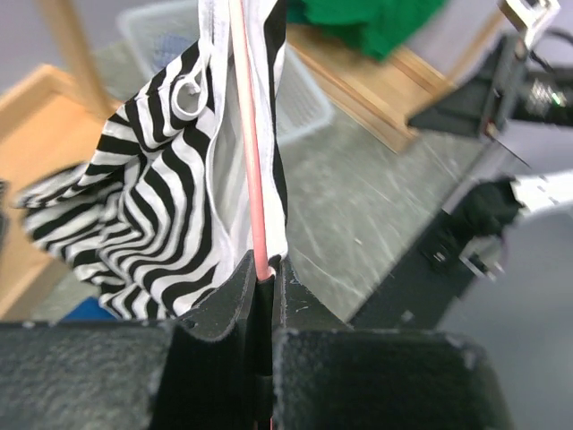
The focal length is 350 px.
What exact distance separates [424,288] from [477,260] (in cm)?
12.7

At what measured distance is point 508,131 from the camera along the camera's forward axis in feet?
2.623

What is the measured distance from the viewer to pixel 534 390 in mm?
588

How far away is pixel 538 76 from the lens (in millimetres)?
353

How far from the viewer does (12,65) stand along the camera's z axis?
0.604m

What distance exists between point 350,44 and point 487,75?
550 mm

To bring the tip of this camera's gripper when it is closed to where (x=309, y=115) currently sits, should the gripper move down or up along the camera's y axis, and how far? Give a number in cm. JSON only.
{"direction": "up", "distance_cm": 20.8}

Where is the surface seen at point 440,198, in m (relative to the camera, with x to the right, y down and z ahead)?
(0.320, -0.039, 0.718)

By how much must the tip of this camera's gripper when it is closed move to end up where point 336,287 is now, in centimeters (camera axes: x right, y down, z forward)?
(9.1, 10.0, 44.0)

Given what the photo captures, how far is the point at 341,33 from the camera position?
2.523 ft

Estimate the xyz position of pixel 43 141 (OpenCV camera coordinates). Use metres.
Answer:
(-0.406, -0.126, 0.582)

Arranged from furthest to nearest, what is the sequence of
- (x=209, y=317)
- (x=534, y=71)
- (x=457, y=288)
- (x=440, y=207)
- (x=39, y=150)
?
(x=440, y=207) > (x=457, y=288) > (x=39, y=150) > (x=534, y=71) > (x=209, y=317)

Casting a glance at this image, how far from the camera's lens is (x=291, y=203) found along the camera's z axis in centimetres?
63.8

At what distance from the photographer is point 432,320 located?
0.598 m

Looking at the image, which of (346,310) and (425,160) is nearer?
(346,310)

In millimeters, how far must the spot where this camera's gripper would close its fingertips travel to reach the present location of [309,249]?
463

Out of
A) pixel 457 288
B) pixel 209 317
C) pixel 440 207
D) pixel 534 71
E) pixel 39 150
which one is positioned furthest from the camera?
pixel 440 207

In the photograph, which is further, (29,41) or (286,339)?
(29,41)

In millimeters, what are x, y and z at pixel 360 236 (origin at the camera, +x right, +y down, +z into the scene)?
(137, 36, 640)

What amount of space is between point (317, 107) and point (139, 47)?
31.7cm

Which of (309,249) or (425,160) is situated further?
(425,160)

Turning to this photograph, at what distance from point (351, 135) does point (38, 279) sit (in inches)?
23.61

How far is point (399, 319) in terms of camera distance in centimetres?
58.6

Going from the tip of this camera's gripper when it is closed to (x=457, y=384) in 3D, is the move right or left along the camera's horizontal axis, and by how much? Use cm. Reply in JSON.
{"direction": "right", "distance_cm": 2.1}

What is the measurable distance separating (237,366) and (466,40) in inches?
34.93

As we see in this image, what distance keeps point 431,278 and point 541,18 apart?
1.377ft

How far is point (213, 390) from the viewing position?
54 millimetres
